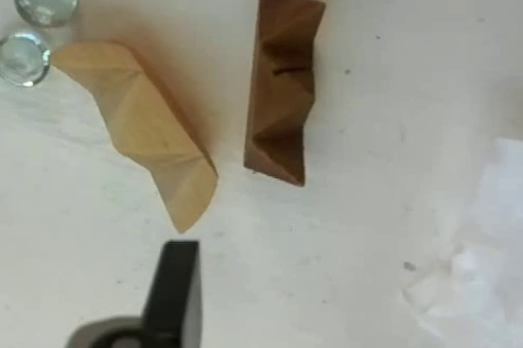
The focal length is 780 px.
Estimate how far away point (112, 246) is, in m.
0.293
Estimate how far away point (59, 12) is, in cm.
26.5
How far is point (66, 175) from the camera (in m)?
0.283
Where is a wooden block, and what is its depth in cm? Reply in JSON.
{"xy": [146, 124], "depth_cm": 25.6}
